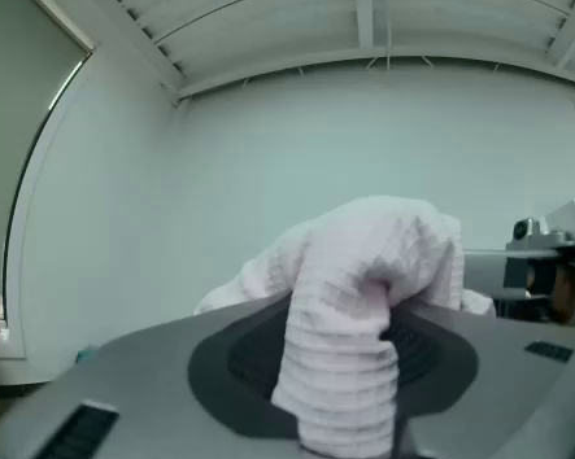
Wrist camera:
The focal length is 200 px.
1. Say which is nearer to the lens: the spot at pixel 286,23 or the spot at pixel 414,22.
The spot at pixel 414,22.
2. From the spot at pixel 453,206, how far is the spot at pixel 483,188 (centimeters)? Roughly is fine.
24 cm.
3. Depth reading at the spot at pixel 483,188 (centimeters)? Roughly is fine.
76 cm.
